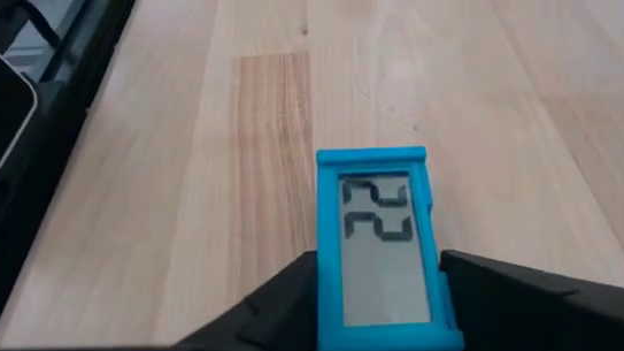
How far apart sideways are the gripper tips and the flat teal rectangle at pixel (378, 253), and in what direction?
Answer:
0.1 inches left
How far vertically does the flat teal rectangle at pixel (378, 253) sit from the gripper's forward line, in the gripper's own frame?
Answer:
0.3 inches up
